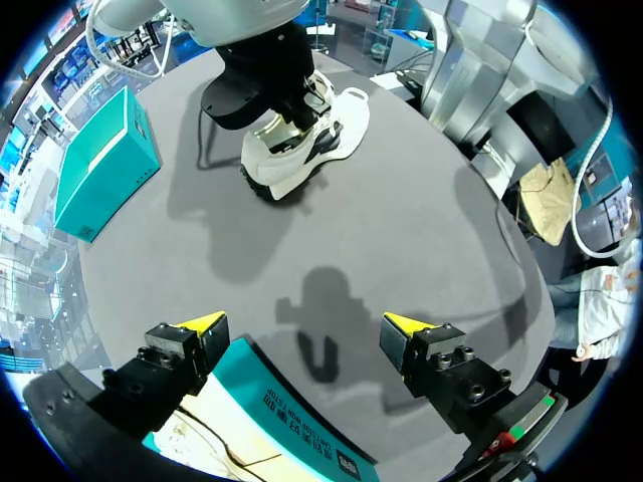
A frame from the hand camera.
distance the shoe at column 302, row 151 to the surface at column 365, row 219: 0.15 metres
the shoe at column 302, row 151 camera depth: 0.29 metres
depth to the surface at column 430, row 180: 0.38 metres
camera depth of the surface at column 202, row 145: 0.39 metres
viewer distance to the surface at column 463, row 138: 0.63 metres
